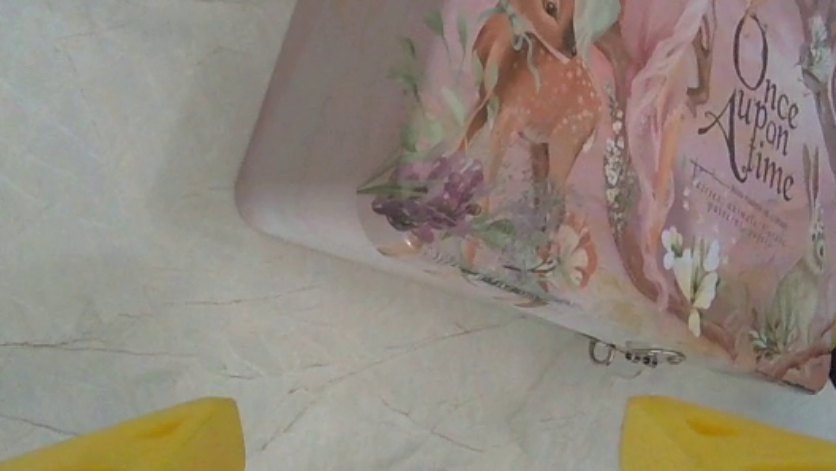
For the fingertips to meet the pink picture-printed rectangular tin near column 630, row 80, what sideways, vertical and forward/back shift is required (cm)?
right: 5.6; up: 2.5; forward: 9.9
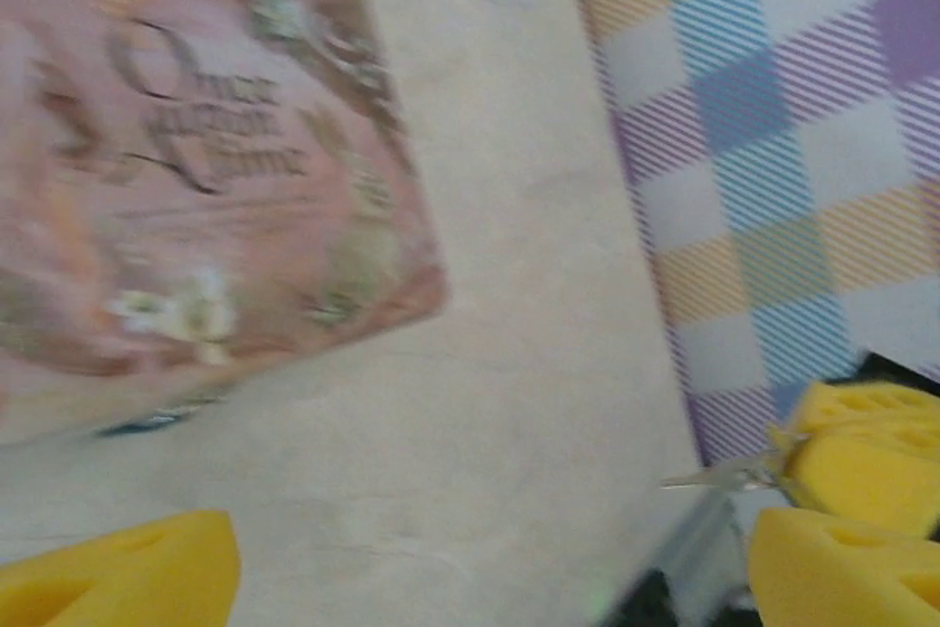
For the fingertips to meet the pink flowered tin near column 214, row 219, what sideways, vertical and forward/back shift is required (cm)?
left: 9.3; up: 1.0; forward: 13.1
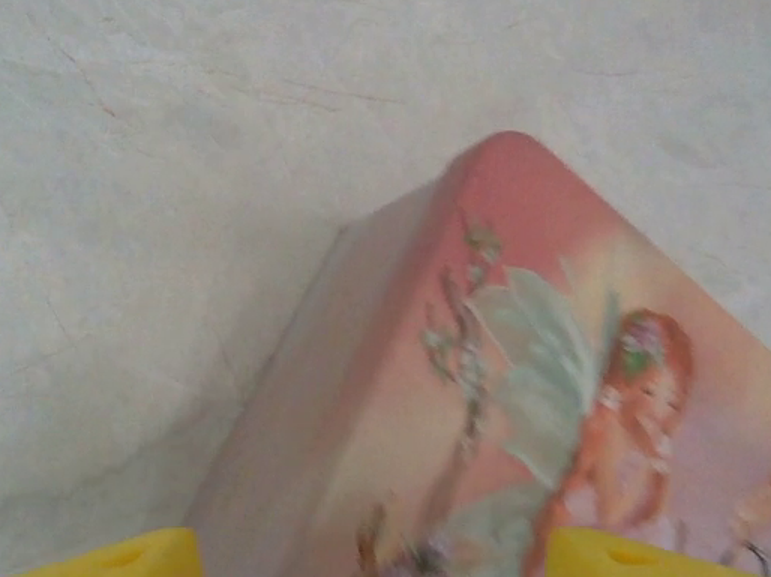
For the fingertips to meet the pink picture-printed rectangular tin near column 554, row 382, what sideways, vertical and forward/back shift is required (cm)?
right: 4.3; up: 0.2; forward: 5.1
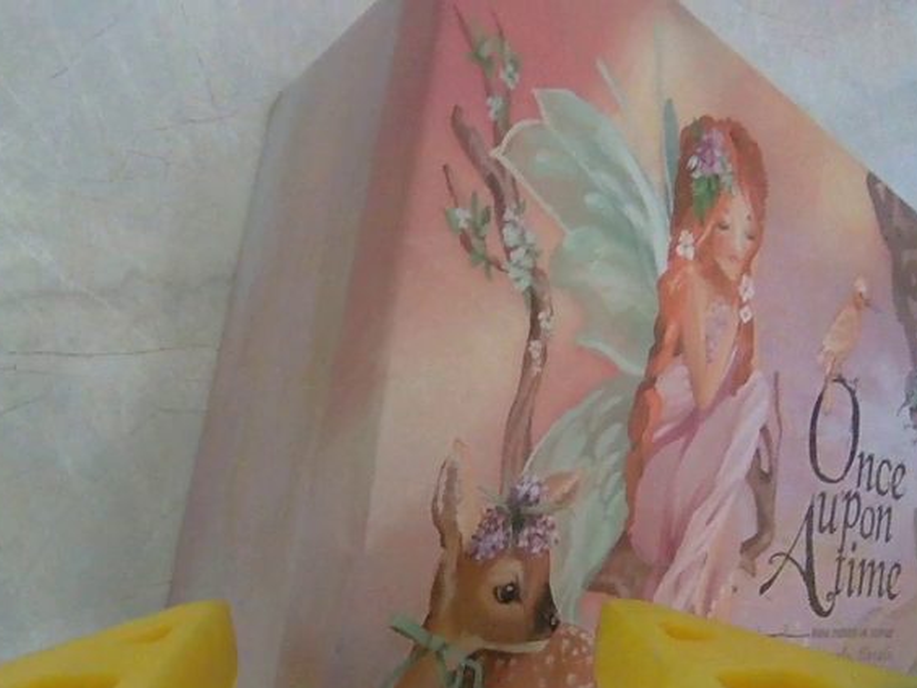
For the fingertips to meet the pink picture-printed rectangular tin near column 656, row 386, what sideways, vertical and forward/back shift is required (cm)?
right: 4.5; up: 2.2; forward: 3.8
